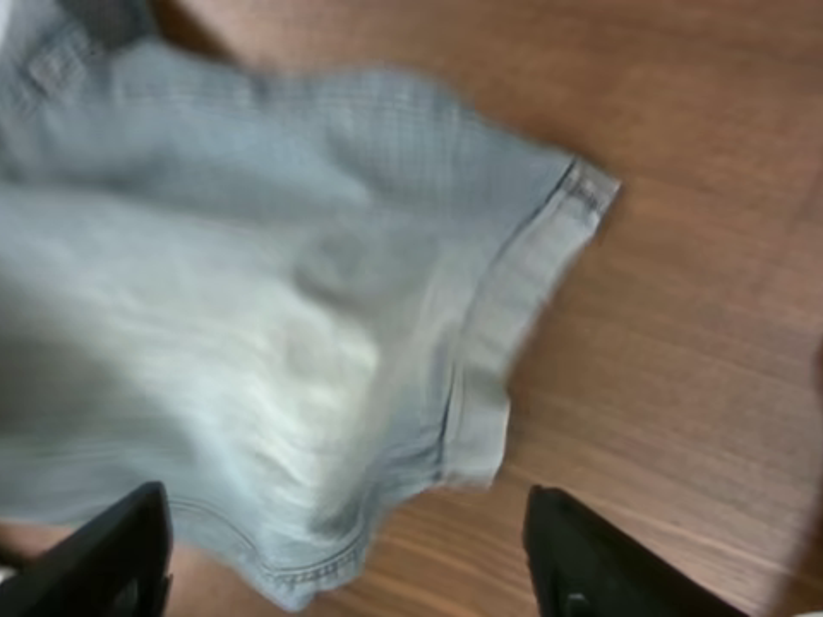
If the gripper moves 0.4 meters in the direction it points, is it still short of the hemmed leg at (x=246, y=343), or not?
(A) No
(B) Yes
(A) No
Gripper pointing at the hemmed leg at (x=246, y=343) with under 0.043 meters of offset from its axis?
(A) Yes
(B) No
(B) No
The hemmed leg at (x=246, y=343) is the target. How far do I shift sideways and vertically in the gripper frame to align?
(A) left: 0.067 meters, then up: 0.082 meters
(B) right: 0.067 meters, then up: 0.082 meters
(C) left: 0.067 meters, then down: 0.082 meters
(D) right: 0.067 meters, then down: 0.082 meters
(C) left: 0.067 meters, then down: 0.082 meters
